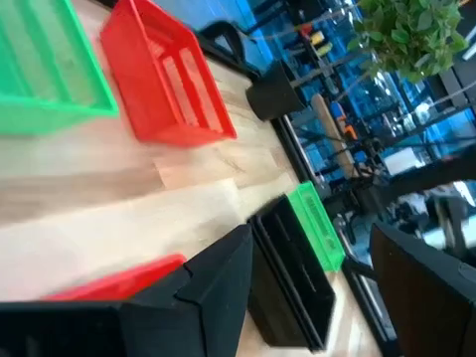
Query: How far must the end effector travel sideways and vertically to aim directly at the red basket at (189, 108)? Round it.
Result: Left by 5 inches, up by 0 inches.
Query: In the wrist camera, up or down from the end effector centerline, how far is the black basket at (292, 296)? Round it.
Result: Down by 7 inches.
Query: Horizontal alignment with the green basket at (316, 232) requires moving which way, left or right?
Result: Right.
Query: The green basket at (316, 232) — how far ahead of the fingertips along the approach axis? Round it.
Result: 14 inches.
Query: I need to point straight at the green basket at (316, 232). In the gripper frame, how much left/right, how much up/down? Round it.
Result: Right by 2 inches, down by 8 inches.
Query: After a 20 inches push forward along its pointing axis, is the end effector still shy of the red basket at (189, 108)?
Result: No.
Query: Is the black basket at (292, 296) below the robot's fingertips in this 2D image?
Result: Yes.
